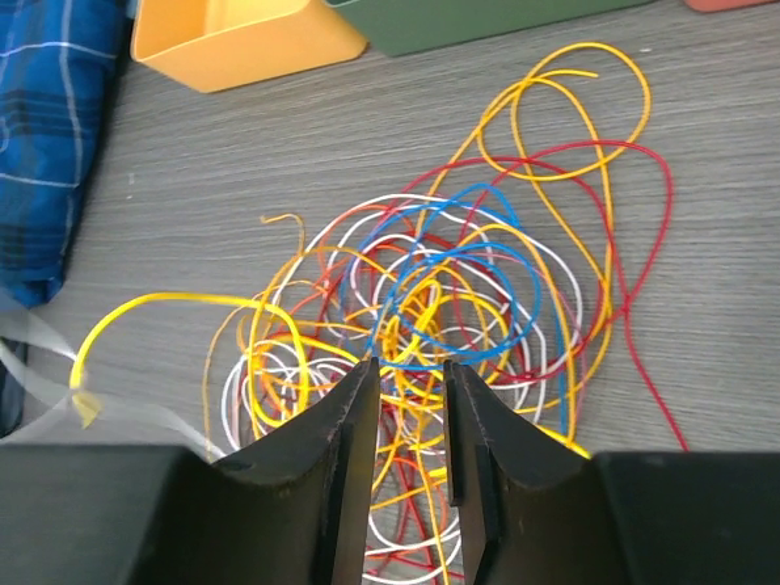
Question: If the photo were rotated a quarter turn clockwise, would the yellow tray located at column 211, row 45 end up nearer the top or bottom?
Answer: Top

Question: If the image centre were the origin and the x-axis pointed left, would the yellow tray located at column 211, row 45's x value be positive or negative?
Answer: Positive

